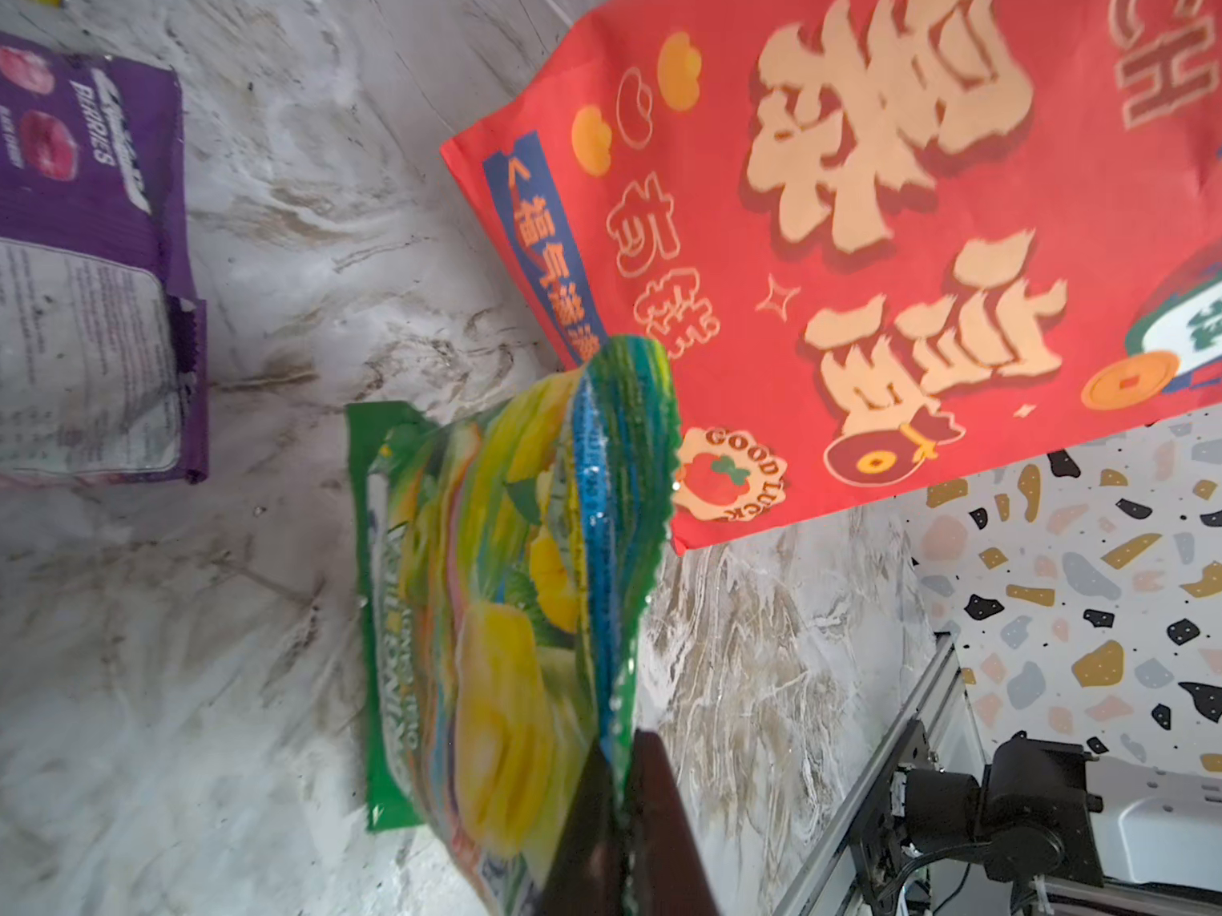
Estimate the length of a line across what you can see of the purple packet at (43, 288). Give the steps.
Real size: about 11.4 cm
Edge pixels: (43, 46), (43, 479)
Apparent size = 479 - 46 = 433 px
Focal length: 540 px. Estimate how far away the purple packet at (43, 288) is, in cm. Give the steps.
Depth = focal length * real size / apparent size = 540 * 11.4 / 433 = 14.2 cm
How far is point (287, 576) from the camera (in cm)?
18.9
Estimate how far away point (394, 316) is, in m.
0.241
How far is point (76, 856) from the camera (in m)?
0.140
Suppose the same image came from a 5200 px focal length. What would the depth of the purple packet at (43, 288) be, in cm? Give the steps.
Depth = focal length * real size / apparent size = 5200 * 11.4 / 433 = 136.9 cm
